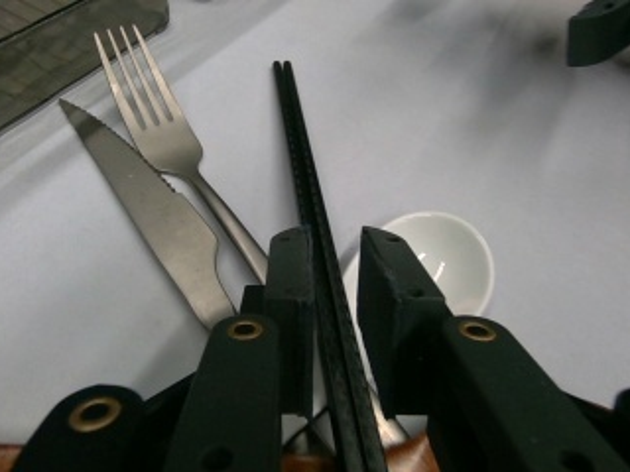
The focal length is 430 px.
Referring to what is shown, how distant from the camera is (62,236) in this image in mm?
142

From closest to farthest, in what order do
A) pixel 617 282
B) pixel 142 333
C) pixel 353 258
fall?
pixel 142 333, pixel 353 258, pixel 617 282

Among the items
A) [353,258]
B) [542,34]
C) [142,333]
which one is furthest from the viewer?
[542,34]

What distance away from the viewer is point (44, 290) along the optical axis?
0.430 ft

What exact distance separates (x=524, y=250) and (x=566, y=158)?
7.0 centimetres

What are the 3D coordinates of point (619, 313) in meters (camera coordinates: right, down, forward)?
(0.117, 0.030, 0.169)

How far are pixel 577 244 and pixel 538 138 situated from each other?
64 mm

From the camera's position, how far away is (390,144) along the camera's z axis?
19.8 cm

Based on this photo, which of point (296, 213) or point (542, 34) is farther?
point (542, 34)

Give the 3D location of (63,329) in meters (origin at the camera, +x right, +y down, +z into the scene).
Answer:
(-0.076, 0.028, 0.126)

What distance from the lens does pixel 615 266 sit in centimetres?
18.2

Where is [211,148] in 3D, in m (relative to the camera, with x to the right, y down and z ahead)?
(-0.043, -0.036, 0.176)

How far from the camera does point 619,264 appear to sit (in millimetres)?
183

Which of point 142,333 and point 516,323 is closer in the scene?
point 142,333

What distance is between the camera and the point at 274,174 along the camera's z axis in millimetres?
175

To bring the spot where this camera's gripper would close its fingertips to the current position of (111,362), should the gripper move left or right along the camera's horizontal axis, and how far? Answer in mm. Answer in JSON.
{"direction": "left", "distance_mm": 65}

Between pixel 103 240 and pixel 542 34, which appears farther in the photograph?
pixel 542 34

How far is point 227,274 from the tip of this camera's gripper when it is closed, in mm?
45

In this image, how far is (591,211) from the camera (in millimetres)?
198

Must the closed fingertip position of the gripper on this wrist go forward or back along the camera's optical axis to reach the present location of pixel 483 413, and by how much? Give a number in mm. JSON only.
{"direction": "back", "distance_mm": 59}

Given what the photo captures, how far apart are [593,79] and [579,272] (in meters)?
0.150

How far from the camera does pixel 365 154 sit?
0.628ft

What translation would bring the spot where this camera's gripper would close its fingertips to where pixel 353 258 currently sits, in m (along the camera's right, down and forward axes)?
(0.008, 0.001, 0.037)

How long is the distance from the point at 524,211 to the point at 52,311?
187 mm

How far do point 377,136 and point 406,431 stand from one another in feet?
0.429

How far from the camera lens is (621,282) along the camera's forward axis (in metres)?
0.178

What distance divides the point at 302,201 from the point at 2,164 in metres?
0.112
